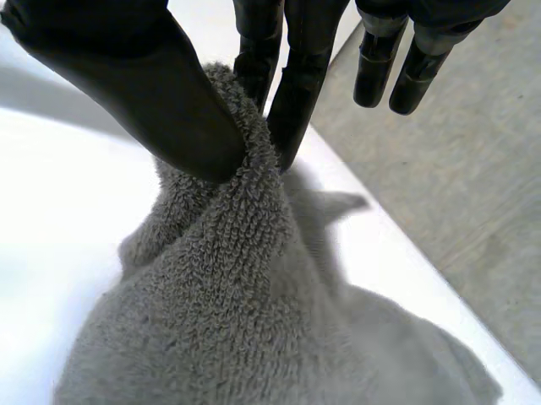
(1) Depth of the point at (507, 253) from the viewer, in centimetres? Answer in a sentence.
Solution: In this image, the depth of the point at (507, 253) is roughly 56.7 centimeters.
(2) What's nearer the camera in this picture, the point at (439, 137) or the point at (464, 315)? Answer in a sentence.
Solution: Of the point at (439, 137) and the point at (464, 315), nearest the camera position is the point at (464, 315).
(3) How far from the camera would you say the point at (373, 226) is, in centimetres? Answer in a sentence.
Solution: The z-distance from the camera to the point at (373, 226) is 62.0 centimeters.
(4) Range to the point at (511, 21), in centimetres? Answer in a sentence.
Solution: Seen from the camera, the point at (511, 21) lies at a depth of 60.7 centimeters.
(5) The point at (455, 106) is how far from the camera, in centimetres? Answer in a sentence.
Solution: The camera sees the point at (455, 106) at a depth of 66.2 centimeters.
